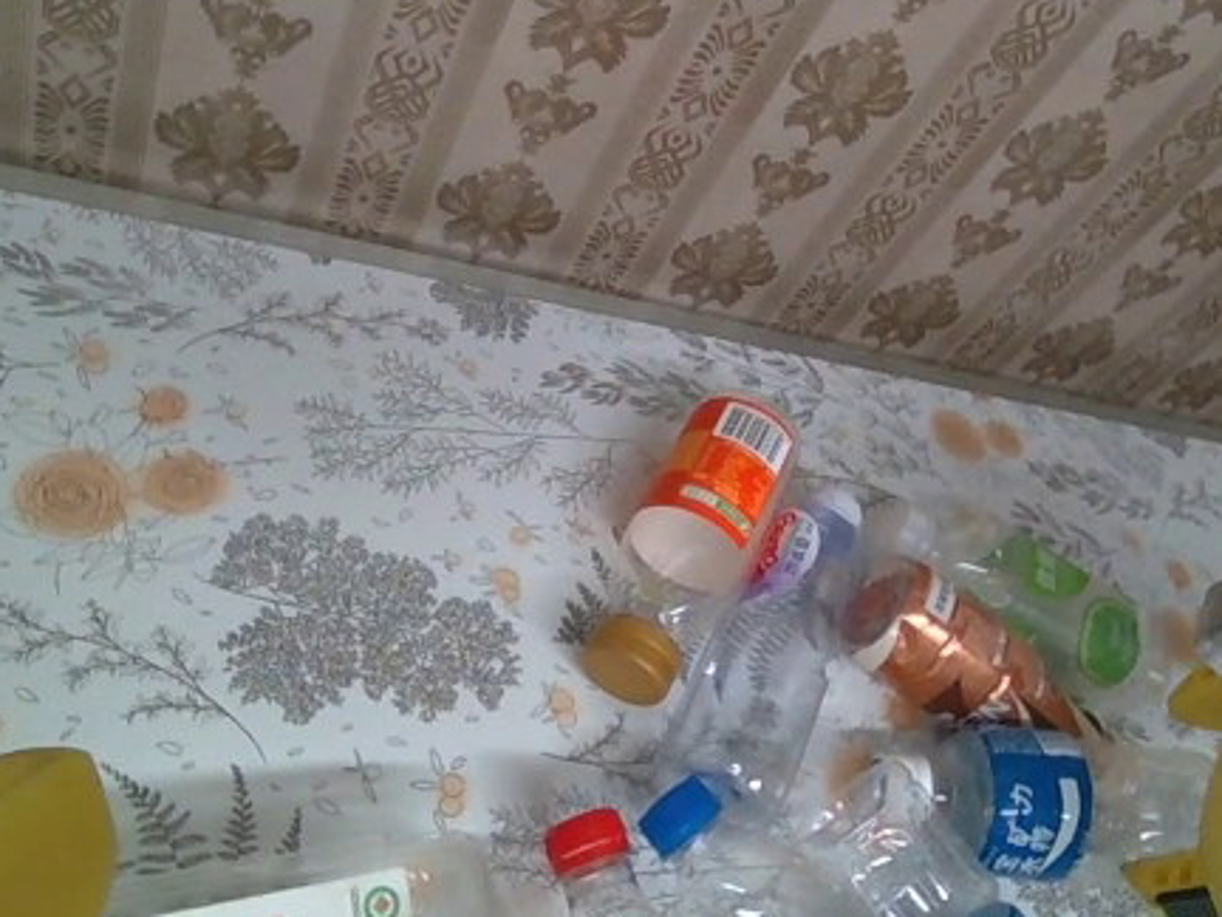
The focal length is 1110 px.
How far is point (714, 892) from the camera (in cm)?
42.6
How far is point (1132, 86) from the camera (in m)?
0.585
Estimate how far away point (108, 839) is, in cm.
9.6
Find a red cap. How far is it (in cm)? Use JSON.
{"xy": [589, 836], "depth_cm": 39.4}
